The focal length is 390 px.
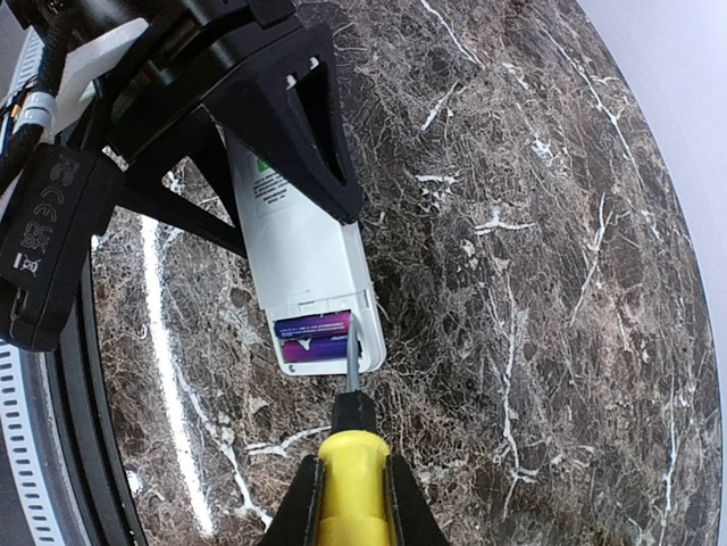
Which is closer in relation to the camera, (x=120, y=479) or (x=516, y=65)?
(x=120, y=479)

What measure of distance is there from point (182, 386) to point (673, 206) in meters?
0.616

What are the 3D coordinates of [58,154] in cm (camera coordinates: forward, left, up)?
(7.3, 7.2, 2.9)

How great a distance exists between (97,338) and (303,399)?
18.1 cm

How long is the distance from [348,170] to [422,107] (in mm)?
258

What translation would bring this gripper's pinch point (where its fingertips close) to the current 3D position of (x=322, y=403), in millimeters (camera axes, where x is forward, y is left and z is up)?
(199, 24, -49)

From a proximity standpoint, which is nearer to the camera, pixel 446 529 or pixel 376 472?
pixel 376 472

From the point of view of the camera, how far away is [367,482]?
0.258 feet

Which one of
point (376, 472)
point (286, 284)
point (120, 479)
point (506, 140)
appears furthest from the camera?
point (506, 140)

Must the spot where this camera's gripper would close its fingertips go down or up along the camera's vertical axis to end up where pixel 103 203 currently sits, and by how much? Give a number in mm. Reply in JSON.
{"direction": "up", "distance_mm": 70}

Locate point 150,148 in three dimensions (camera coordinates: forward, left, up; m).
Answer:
(0.145, 0.086, 0.053)

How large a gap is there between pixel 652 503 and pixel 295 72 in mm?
550

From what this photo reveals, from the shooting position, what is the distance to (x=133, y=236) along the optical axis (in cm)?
29.5

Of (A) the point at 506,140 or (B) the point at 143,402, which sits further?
(A) the point at 506,140

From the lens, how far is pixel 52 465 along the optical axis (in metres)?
0.239

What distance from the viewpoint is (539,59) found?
16.26 inches

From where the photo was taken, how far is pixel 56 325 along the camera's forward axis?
72 millimetres

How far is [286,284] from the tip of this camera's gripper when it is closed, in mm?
95

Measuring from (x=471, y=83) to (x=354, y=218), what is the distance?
1.060 ft

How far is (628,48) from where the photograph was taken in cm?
43.8

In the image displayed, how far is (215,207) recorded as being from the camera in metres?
0.311

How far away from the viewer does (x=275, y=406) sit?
286 millimetres

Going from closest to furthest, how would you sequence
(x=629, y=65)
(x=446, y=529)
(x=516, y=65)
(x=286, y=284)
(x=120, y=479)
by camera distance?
1. (x=286, y=284)
2. (x=120, y=479)
3. (x=446, y=529)
4. (x=516, y=65)
5. (x=629, y=65)

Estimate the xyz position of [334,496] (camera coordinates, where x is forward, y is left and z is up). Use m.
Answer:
(0.076, 0.004, -0.048)

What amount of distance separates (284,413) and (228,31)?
26.3 cm

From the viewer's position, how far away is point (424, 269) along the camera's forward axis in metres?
0.328

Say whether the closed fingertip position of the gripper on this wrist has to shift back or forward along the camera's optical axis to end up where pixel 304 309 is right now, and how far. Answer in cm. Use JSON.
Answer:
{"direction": "forward", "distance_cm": 7.7}
